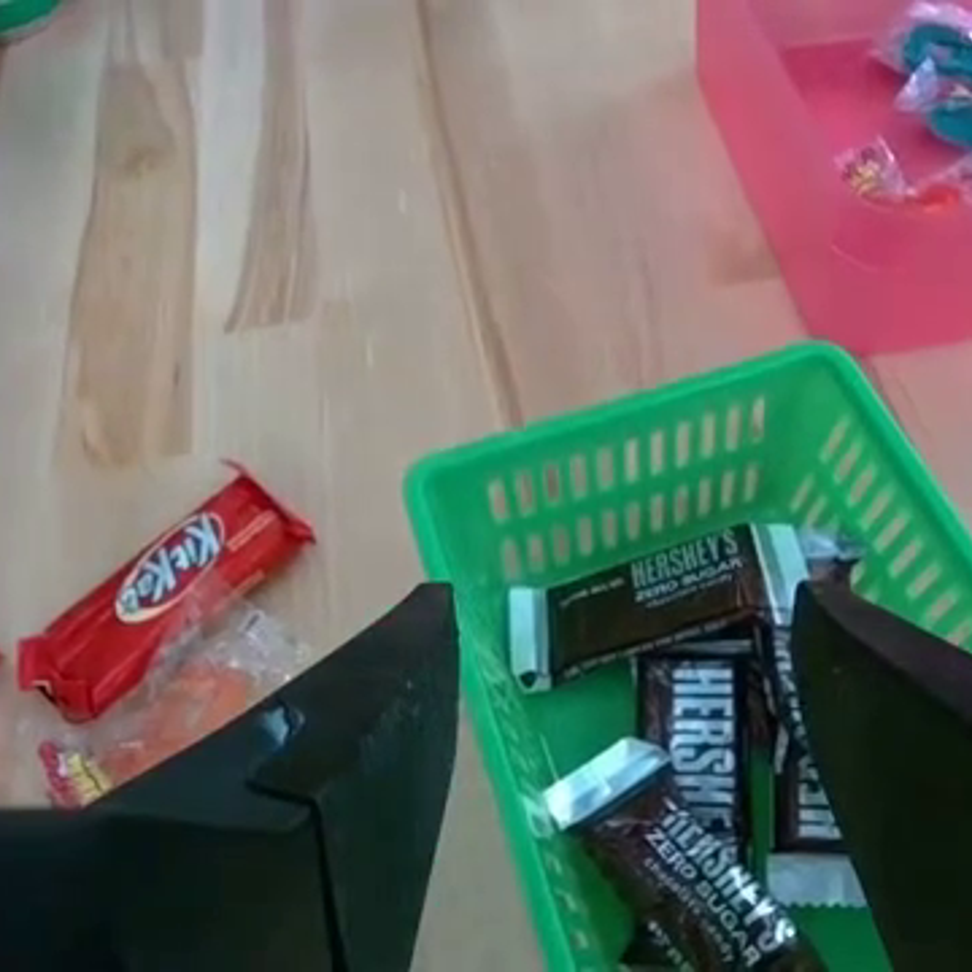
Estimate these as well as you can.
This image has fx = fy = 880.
**Question:** Am I, at my fingertips, closer than 17 cm to the green bin at (519, 514)?
[A] No
[B] Yes
**Answer:** B

